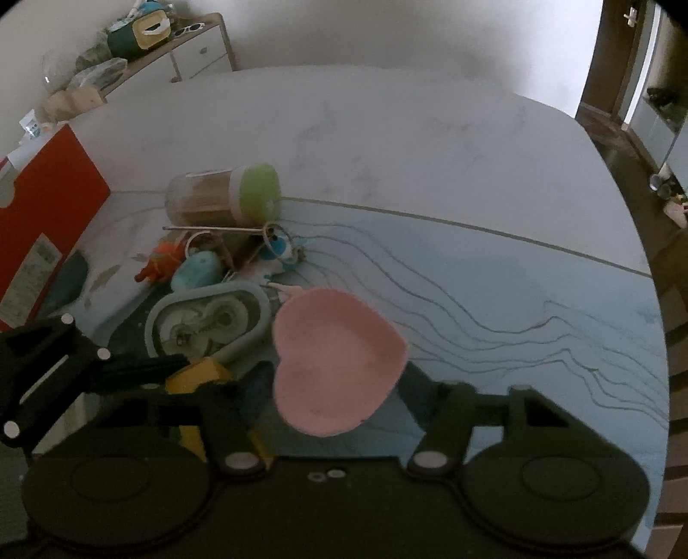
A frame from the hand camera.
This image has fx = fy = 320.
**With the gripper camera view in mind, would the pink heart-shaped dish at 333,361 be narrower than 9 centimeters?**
yes

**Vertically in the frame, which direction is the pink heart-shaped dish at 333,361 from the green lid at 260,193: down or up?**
down

